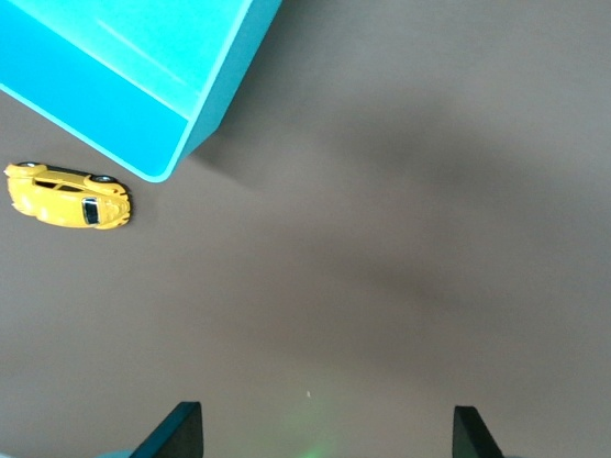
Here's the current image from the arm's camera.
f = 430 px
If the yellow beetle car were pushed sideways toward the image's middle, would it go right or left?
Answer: Right.
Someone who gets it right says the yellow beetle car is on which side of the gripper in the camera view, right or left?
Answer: Left.
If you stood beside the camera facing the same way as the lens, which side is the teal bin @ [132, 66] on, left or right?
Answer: Left.
